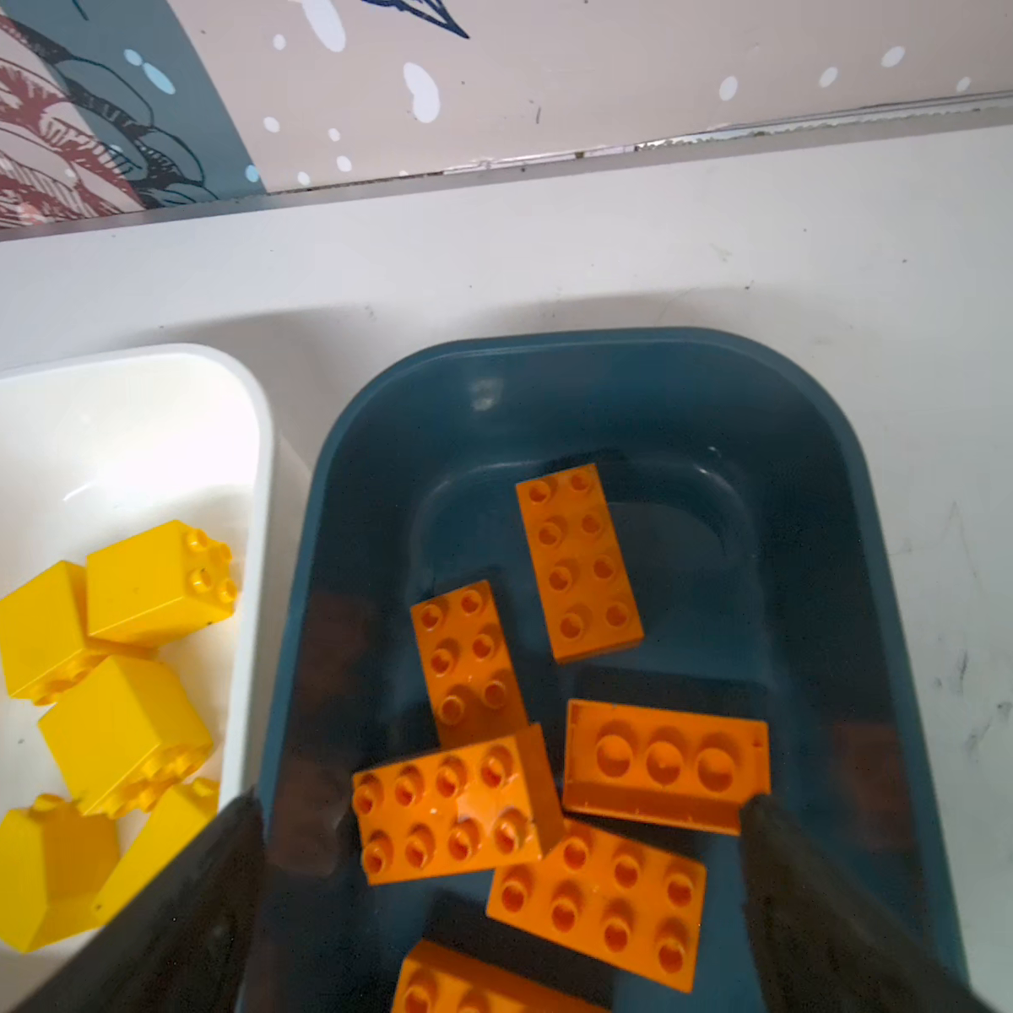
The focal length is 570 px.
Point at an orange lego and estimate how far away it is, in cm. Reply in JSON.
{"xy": [669, 768], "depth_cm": 18.5}
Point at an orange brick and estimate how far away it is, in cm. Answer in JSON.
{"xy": [591, 609], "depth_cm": 20.0}
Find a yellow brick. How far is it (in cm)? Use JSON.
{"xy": [124, 729], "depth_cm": 19.8}
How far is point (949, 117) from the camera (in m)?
0.29
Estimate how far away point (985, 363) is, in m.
0.23
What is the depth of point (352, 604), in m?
0.20
